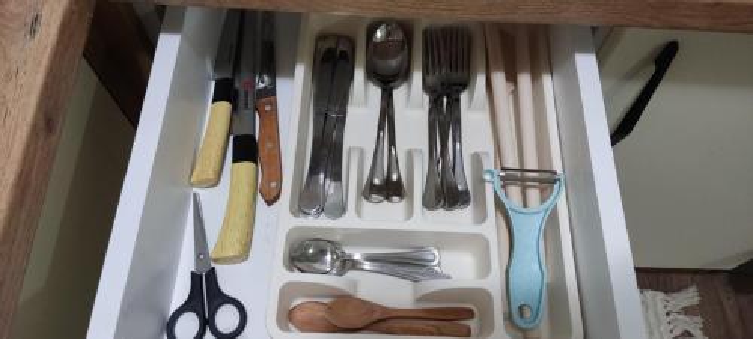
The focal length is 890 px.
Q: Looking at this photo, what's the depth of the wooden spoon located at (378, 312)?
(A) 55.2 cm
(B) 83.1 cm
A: B
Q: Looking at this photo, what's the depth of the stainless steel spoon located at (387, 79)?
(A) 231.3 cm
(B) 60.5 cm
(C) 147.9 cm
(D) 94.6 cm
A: D
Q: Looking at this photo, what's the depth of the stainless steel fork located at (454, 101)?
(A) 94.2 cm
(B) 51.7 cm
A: A
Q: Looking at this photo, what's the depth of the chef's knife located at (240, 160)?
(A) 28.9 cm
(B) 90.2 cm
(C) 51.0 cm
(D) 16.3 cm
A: B
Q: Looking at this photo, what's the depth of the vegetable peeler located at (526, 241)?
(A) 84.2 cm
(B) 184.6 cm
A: A
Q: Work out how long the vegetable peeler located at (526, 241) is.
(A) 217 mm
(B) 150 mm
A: B
